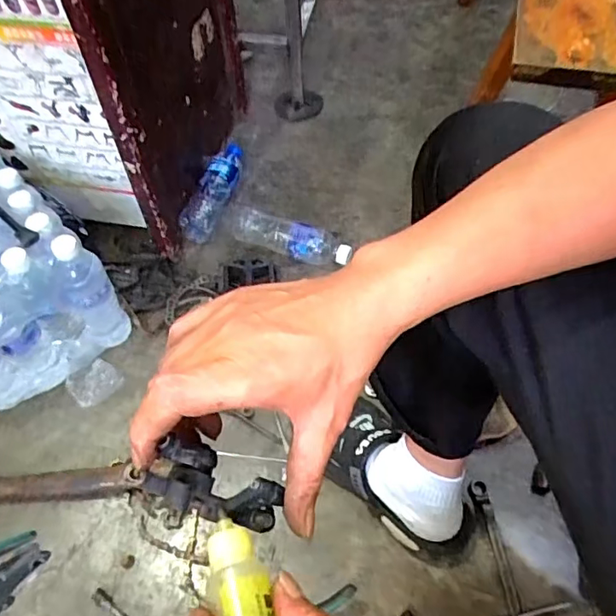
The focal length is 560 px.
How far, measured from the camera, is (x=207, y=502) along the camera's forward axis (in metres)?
0.298

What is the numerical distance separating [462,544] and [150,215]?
2.153ft

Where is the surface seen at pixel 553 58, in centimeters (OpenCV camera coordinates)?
(27.3, -27.7, 62.0)

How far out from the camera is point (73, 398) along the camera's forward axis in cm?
82.8

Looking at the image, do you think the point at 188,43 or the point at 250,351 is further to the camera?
the point at 188,43

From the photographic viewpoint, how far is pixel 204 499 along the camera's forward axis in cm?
29.9

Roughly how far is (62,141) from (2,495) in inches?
20.68

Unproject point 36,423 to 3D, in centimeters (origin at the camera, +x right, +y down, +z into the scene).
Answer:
(-40.1, 17.1, 82.4)

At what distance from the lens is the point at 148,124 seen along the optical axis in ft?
2.644

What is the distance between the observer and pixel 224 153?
1088 mm

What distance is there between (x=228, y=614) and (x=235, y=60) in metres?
1.062

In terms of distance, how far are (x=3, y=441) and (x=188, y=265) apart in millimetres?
384

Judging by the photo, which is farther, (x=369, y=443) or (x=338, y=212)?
(x=338, y=212)

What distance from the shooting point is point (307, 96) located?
1239mm

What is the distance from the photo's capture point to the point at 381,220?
1.045m

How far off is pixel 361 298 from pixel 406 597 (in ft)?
1.703

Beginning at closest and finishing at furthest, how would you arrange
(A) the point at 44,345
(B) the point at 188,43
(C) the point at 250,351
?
(C) the point at 250,351
(A) the point at 44,345
(B) the point at 188,43

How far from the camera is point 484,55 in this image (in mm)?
1353

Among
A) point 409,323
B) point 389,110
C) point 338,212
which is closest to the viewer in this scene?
point 409,323

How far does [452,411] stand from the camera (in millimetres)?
550

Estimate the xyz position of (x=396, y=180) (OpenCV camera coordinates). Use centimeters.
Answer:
(17.0, -24.6, 107.6)

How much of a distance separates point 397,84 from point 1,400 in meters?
1.009
